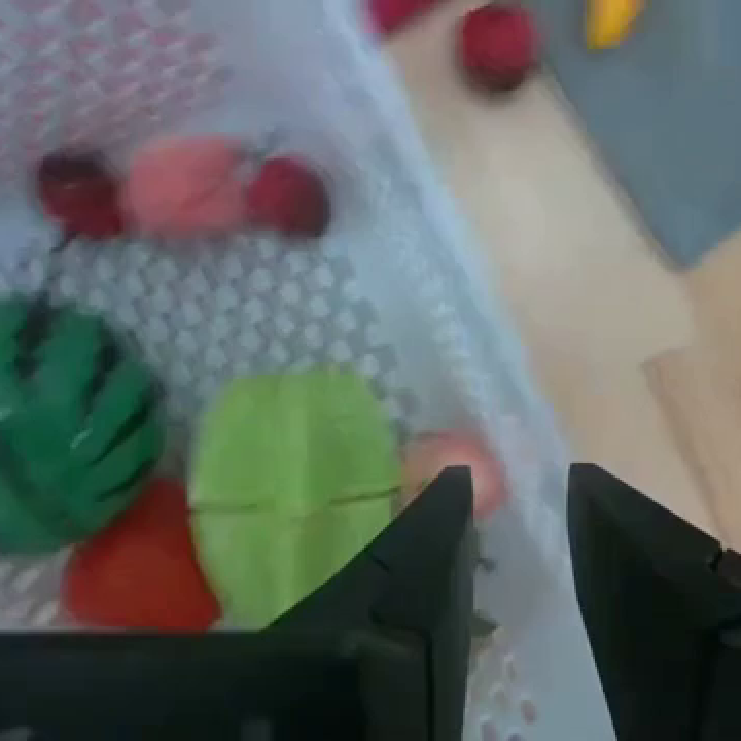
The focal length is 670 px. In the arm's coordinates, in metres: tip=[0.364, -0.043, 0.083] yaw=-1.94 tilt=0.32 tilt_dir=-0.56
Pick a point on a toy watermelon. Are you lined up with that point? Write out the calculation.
Toy watermelon: pixel (3, 420)
Spot straight below the gripper: (474, 421)
Offset right in the image: about -0.106 m
Offset up in the image: about 0.007 m
Image right, in the arm's axes = (cos(yaw), sin(yaw)) = (cos(-1.94), sin(-1.94)) = (-0.361, -0.933)
Image up, in the arm's axes = (-sin(yaw), cos(yaw)) = (0.933, -0.361)
Move = offset right * image right + offset up * image up = -0.106 * (-0.361, -0.933) + 0.007 * (0.933, -0.361) = (0.045, 0.096) m
Goal = tip + move = (0.364, -0.043) + (0.045, 0.096) = (0.409, 0.053) m
Length of the move = sqrt(0.045^2 + 0.096^2) = 0.106 m
Lined up (within 0.02 m)? 0.106 >= 0.02, so no
